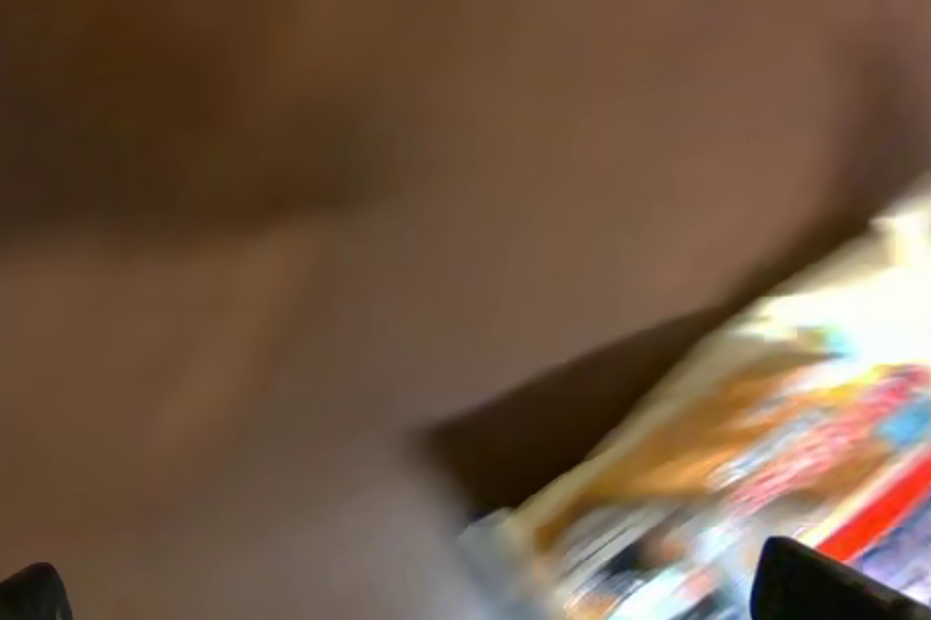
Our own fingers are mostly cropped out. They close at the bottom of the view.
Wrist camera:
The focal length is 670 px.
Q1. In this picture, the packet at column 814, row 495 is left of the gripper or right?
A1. right

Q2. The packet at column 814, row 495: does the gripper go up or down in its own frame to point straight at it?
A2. down

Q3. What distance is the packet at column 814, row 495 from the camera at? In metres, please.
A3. 0.18 meters

